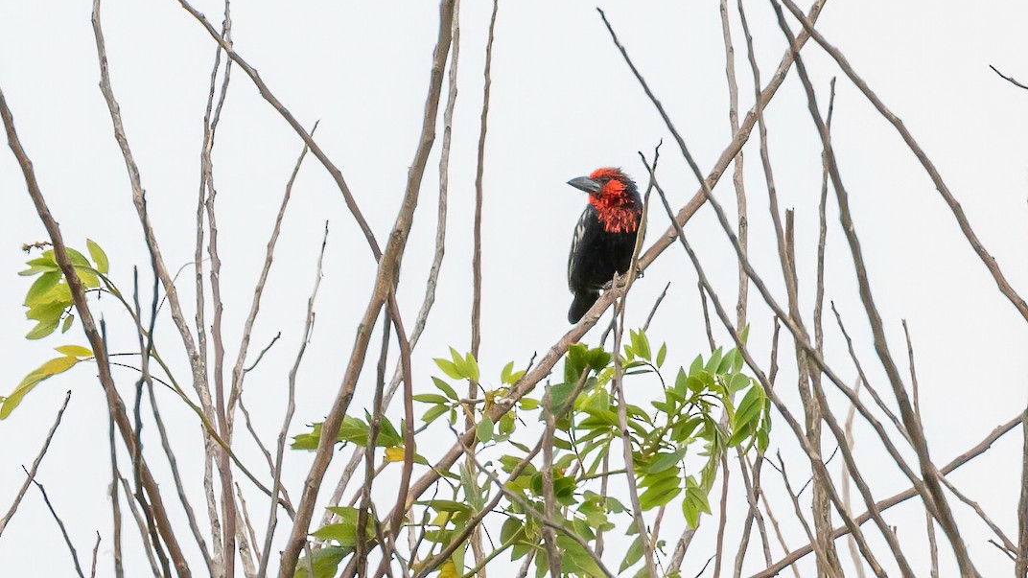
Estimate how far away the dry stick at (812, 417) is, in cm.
794.1
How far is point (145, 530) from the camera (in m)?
6.49
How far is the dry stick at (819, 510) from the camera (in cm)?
739.4
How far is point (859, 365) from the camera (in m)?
7.63
